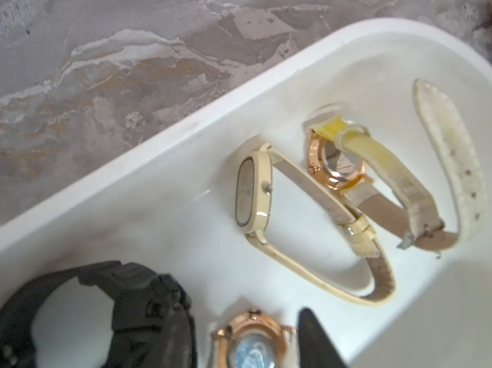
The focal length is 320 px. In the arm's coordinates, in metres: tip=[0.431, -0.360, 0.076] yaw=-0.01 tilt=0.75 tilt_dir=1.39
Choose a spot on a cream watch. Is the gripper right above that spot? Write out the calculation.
Cream watch: at (254, 194)
Going straight down, the gripper lands at: (225, 296)
Error right in the picture ≈ 0.008 m
Error up in the picture ≈ 0.039 m
Picture right, in the arm's axes = (cos(yaw), sin(yaw)) = (cos(-0.01), sin(-0.01)) = (1.000, -0.010)
Picture up, in the arm's axes = (-sin(yaw), cos(yaw)) = (0.010, 1.000)
Move = error right × picture right + error up × picture up = 0.008 × (1.000, -0.010) + 0.039 × (0.010, 1.000) = (0.008, 0.039) m
New position = tip + move = (0.431, -0.360) + (0.008, 0.039) = (0.439, -0.321) m
Length of the move = √(0.008² + 0.039²) = 0.040 m
Lined up (within 0.02 m)? 0.040 ≥ 0.02, so no
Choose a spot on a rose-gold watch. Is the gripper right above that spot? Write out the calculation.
Rose-gold watch: at (251, 360)
Going straight down, the gripper lands at: (225, 296)
Error right in the picture ≈ 0.011 m
Error up in the picture ≈ -0.024 m
Picture right, in the arm's axes = (cos(yaw), sin(yaw)) = (cos(-0.01), sin(-0.01)) = (1.000, -0.010)
Picture up, in the arm's axes = (-sin(yaw), cos(yaw)) = (0.010, 1.000)
Move = error right × picture right + error up × picture up = 0.011 × (1.000, -0.010) + (-0.024) × (0.010, 1.000) = (0.011, -0.024) m
New position = tip + move = (0.431, -0.360) + (0.011, -0.024) = (0.442, -0.384) m
Length of the move = √(0.011² + (-0.024)²) = 0.026 m
Lined up (within 0.02 m)? 0.026 ≥ 0.02, so no
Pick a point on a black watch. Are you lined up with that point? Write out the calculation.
Black watch: at (91, 346)
Going straight down, the gripper lands at: (225, 296)
Error right in the picture ≈ -0.055 m
Error up in the picture ≈ -0.017 m
Picture right, in the arm's axes = (cos(yaw), sin(yaw)) = (cos(-0.01), sin(-0.01)) = (1.000, -0.010)
Picture up, in the arm's axes = (-sin(yaw), cos(yaw)) = (0.010, 1.000)
Move = error right × picture right + error up × picture up = -0.055 × (1.000, -0.010) + (-0.017) × (0.010, 1.000) = (-0.055, -0.016) m
New position = tip + move = (0.431, -0.360) + (-0.055, -0.016) = (0.376, -0.376) m
Length of the move = √((-0.055)² + (-0.016)²) = 0.057 m
Lined up (within 0.02 m)? 0.057 ≥ 0.02, so no
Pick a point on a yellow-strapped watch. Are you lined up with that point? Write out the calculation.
Yellow-strapped watch: at (337, 164)
Going straight down, the gripper lands at: (225, 296)
Error right in the picture ≈ 0.053 m
Error up in the picture ≈ 0.056 m
Picture right, in the arm's axes = (cos(yaw), sin(yaw)) = (cos(-0.01), sin(-0.01)) = (1.000, -0.010)
Picture up, in the arm's axes = (-sin(yaw), cos(yaw)) = (0.010, 1.000)
Move = error right × picture right + error up × picture up = 0.053 × (1.000, -0.010) + 0.056 × (0.010, 1.000) = (0.054, 0.055) m
New position = tip + move = (0.431, -0.360) + (0.054, 0.055) = (0.485, -0.305) m
Length of the move = √(0.054² + 0.055²) = 0.077 m
Lined up (within 0.02 m)? 0.077 ≥ 0.02, so no
